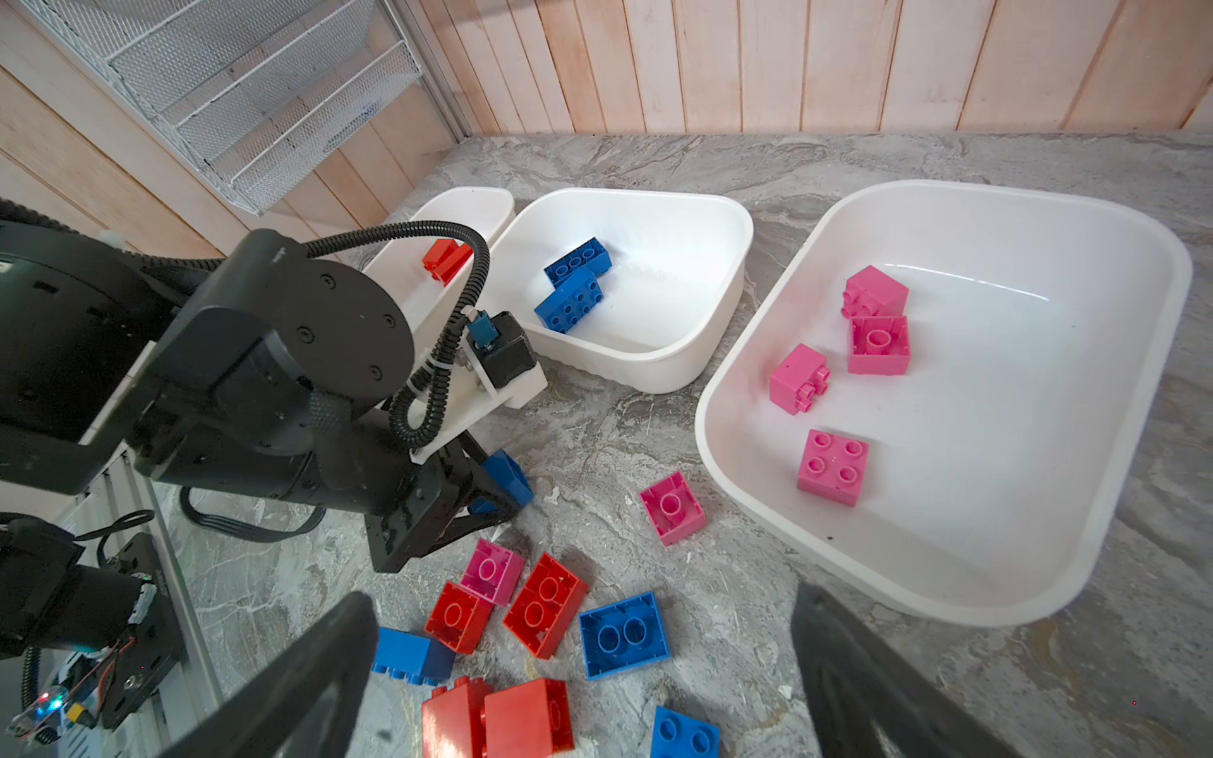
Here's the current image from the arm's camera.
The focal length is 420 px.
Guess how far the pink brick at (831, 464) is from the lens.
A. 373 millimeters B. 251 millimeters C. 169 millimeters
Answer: B. 251 millimeters
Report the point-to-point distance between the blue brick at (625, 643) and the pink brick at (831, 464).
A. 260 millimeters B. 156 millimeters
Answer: B. 156 millimeters
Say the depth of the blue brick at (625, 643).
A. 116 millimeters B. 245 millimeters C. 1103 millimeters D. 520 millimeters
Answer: B. 245 millimeters
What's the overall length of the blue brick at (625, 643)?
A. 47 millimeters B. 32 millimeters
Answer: A. 47 millimeters
